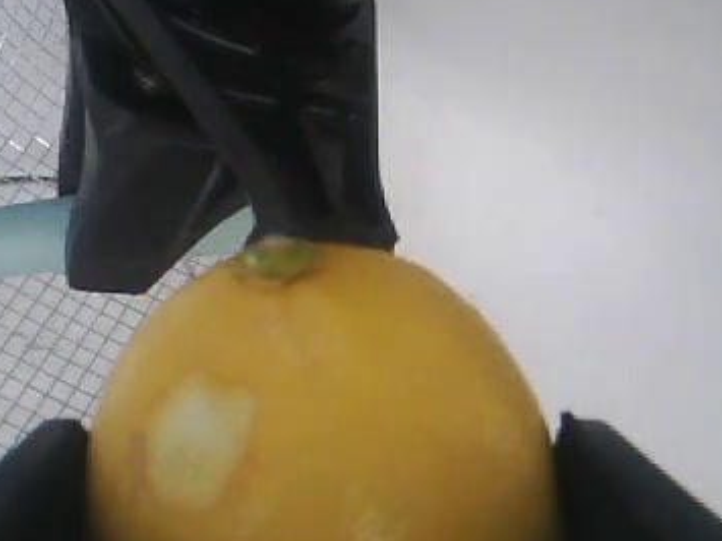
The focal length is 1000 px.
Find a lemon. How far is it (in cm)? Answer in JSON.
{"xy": [324, 491], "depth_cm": 9.1}
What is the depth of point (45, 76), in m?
0.341
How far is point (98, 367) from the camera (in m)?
0.311
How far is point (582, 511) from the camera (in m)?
0.104
